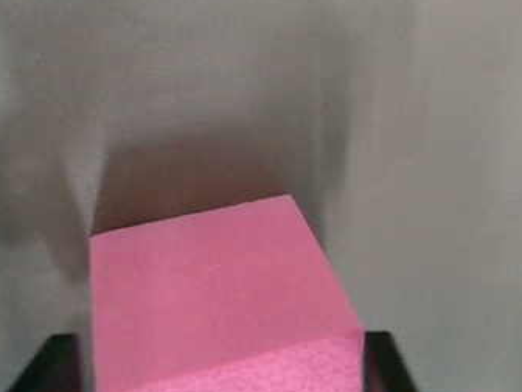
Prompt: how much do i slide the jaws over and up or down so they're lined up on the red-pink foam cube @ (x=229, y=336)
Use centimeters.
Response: 0.3 centimeters to the right / 1.8 centimeters up.

